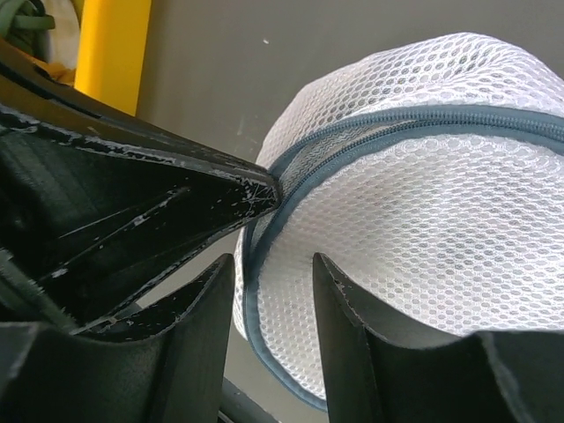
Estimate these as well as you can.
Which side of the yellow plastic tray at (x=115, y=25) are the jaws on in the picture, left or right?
right
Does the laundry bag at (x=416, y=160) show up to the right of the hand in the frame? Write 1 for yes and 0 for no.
1
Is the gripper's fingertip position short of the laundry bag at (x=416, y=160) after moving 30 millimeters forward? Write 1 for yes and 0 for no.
0
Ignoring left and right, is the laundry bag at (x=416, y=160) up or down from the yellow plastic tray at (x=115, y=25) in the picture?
down
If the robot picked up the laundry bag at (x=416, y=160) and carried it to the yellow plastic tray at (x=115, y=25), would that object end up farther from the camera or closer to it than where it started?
farther
